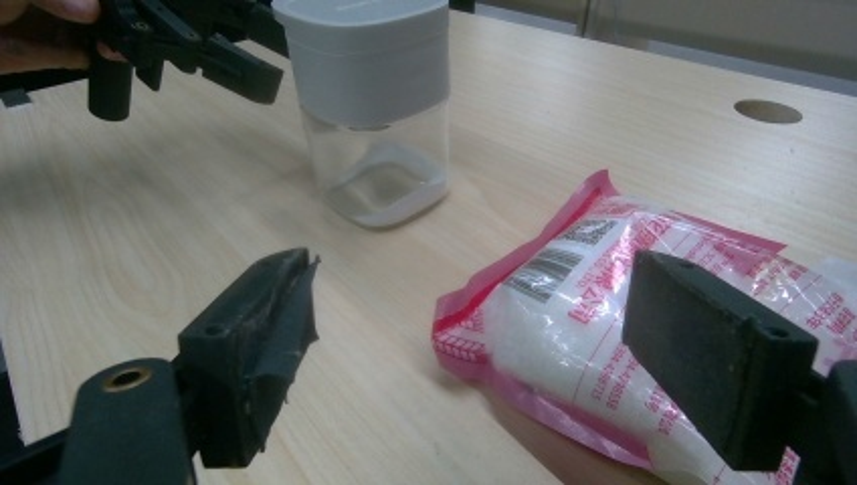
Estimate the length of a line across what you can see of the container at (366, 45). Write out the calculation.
True size ~ 7.6 cm
Edges: (304, 113), (445, 113)
Apparent size = 445 - 304 = 141 px
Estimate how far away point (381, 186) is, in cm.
24.5
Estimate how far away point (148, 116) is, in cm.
39.6
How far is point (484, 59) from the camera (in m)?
0.48
